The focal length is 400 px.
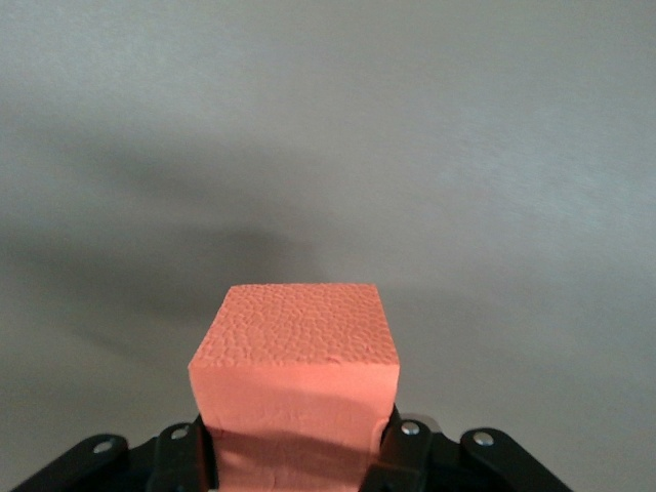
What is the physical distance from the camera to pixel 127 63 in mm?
248

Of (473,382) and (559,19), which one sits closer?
(559,19)

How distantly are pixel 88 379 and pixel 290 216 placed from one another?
0.20 m

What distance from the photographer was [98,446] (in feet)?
0.34

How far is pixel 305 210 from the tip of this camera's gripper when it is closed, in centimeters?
13.0

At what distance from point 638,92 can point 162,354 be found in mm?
356

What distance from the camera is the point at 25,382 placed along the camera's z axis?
0.31 m

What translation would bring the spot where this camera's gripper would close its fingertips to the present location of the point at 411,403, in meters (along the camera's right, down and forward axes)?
(0.070, 0.053, 0.123)

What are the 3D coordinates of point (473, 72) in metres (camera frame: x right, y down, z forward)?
(0.085, -0.105, 0.236)

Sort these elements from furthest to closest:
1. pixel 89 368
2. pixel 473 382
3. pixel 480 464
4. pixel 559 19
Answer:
pixel 89 368
pixel 473 382
pixel 559 19
pixel 480 464

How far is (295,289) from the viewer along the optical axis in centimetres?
16.5

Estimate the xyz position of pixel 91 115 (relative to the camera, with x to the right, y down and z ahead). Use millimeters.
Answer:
(-156, -86, 257)

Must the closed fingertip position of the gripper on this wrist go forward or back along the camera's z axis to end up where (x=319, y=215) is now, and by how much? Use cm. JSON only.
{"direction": "forward", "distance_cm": 9.9}

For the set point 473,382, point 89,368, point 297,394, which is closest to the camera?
point 297,394

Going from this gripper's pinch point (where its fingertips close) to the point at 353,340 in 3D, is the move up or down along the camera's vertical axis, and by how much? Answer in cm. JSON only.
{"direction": "up", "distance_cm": 2.9}

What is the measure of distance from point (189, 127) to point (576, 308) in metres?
0.28

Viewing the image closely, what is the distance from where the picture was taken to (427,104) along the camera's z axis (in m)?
0.24

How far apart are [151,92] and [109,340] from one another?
181 millimetres

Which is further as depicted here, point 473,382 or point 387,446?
point 473,382

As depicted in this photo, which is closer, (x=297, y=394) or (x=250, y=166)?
(x=297, y=394)

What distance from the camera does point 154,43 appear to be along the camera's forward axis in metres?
0.24

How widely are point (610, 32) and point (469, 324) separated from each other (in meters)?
0.19

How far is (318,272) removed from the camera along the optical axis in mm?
271

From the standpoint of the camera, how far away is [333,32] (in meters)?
0.24

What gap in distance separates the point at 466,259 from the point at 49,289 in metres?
0.30

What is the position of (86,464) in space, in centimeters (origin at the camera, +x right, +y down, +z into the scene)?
(-6.1, 5.5, 9.9)

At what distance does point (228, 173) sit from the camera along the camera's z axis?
26.0cm
